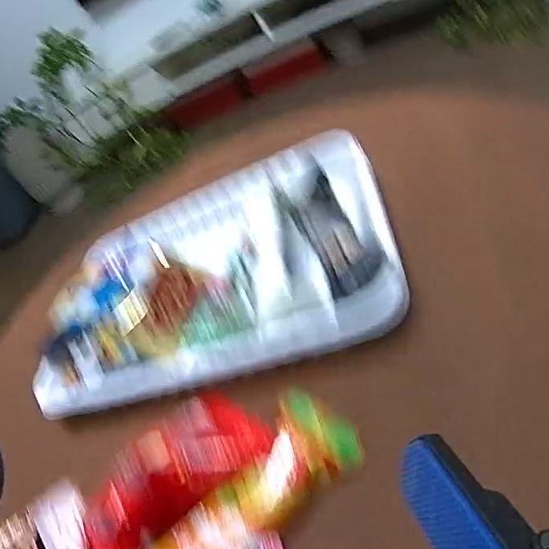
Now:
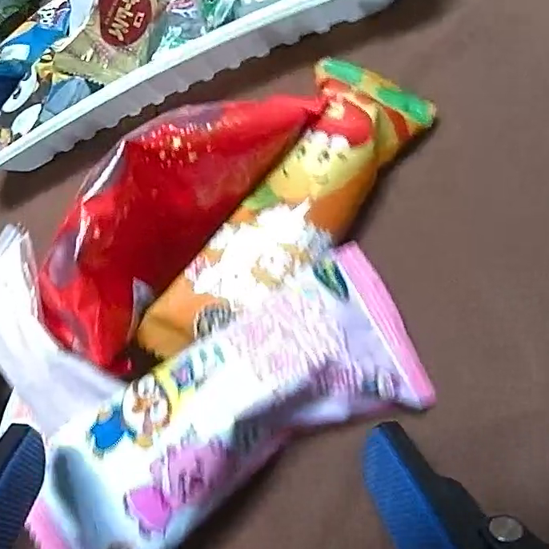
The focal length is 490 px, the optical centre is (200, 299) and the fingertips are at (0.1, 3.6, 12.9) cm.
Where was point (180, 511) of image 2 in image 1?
out of view
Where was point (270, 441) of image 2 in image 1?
out of view
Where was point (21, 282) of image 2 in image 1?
[72, 526]
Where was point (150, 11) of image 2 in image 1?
[191, 291]
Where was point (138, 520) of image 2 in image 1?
out of view
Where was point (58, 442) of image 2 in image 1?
out of view
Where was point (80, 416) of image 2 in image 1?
out of view
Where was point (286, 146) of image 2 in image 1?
[248, 465]
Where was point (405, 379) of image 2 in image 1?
out of view
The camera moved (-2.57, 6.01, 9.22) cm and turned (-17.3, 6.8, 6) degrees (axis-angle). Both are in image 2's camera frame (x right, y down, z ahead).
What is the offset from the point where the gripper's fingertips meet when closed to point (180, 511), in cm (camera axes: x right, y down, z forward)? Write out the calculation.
In image 1: out of view, so can't triangulate
Depth ~ 11.4 cm
Right of the camera ~ -0.5 cm
Down from the camera ~ 5.3 cm
Offset = (right, down, depth) - fingertips = (-0.5, 5.3, 11.4) - (0.1, 3.6, 12.9) = (-0.6, 1.7, -1.5) cm
Is that point where the fingertips would close? maybe
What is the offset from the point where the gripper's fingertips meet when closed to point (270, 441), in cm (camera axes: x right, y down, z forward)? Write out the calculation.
In image 1: out of view, so can't triangulate
Depth ~ 12.3 cm
Right of the camera = (x - centre x) * depth / focal length = (270 - 200) * 12.3 / 490 = 1.8 cm
Down from the camera = (y - centre y) * depth / focal length = (441 - 299) * 12.3 / 490 = 3.6 cm
Offset = (right, down, depth) - fingertips = (1.8, 3.6, 12.3) - (0.1, 3.6, 12.9) = (1.7, 0.0, -0.6) cm
Is that point where the fingertips would close? yes
